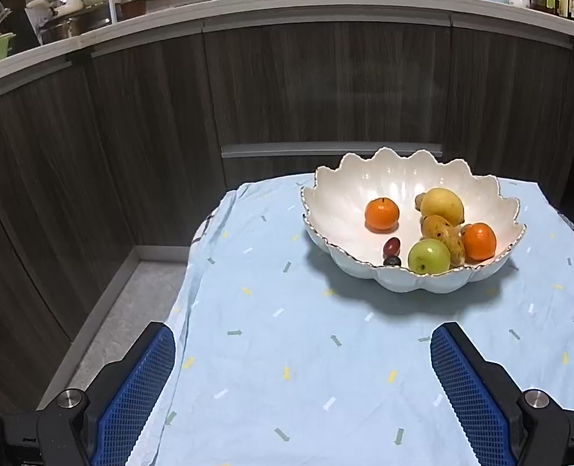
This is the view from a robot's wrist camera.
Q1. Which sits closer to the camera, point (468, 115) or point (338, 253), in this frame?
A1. point (338, 253)

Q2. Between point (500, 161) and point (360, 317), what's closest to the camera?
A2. point (360, 317)

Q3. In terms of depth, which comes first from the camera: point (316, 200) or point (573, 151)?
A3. point (316, 200)

